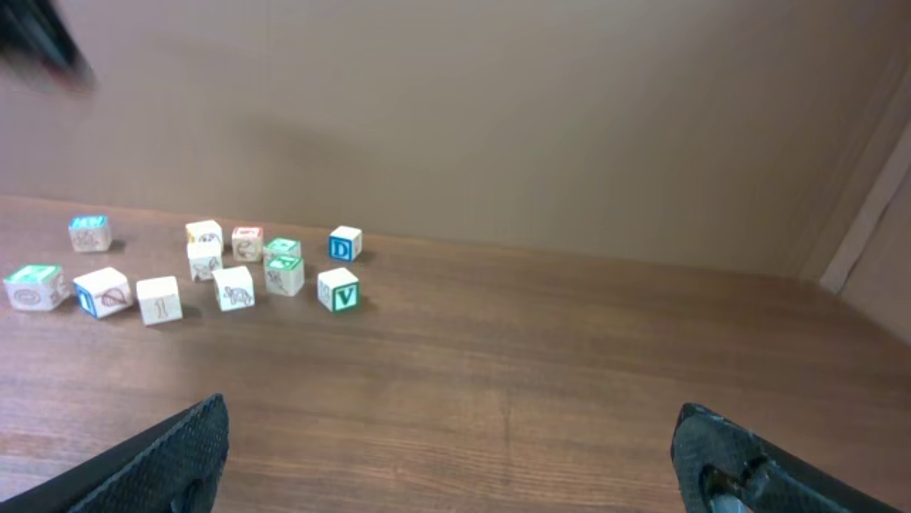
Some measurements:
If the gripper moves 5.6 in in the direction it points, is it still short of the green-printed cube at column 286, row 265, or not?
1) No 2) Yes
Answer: 2) Yes
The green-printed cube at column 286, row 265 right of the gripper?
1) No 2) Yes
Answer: 1) No
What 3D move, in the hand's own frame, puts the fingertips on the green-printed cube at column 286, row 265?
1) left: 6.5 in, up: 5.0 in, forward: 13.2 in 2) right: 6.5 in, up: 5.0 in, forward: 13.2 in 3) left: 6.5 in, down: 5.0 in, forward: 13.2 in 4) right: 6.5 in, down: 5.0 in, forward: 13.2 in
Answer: 3) left: 6.5 in, down: 5.0 in, forward: 13.2 in
